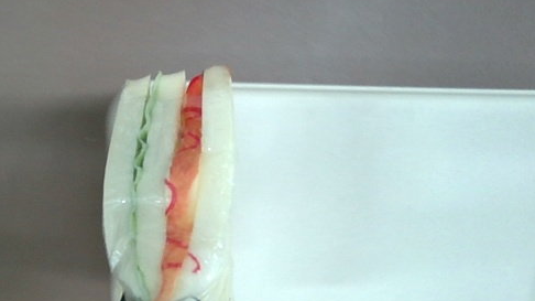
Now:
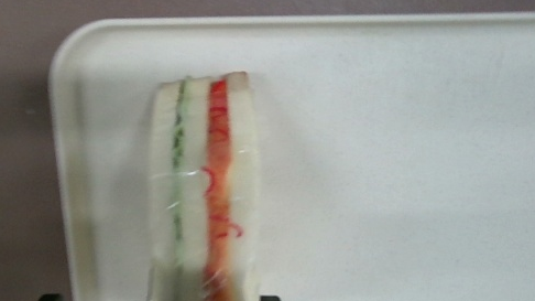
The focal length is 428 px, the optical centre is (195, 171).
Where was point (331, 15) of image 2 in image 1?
[303, 84]
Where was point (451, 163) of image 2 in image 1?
[383, 185]
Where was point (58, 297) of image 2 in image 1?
on the gripper
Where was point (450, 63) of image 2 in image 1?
[381, 118]
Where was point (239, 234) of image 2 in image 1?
moved
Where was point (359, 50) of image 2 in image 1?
[321, 107]
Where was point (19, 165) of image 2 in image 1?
[79, 179]
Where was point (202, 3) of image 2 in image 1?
hidden
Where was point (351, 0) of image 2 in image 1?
[316, 74]
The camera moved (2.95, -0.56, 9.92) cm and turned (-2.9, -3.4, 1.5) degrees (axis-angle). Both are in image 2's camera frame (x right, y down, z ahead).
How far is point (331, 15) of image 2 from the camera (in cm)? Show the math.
Same point in image 1: (303, 84)
Lens distortion: small
Without the rotation = (303, 84) rotated by (2.9, 3.4, -1.5) degrees = (329, 56)
Parallax in y = 56 - 15 = 41 px
Pixels from centre = 56 - 171 = -115 px
Depth = (focal length * move down - pixels from centre * move ahead) / parallax = (428 * (-0.56) - (-115) * 9.92) / 41 = (-239.68 - (-1140.8)) / 41 = 901.12 / 41 = 22.0 cm
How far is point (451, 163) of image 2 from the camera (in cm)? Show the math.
Same point in image 1: (383, 185)
Lens distortion: small
Without the rotation = (383, 185) rotated by (2.9, 3.4, -1.5) degrees = (414, 158)
Parallax in x = 414 - 451 = -37 px
Pixels from centre = 414 - 195 = 219 px
Depth = (focal length * move right - pixels from centre * move ahead) / parallax = (428 * 2.95 - 219 * 9.92) / (-37) = (1262.6 - 2172.48) / (-37) = -909.88 / (-37) = 24.6 cm
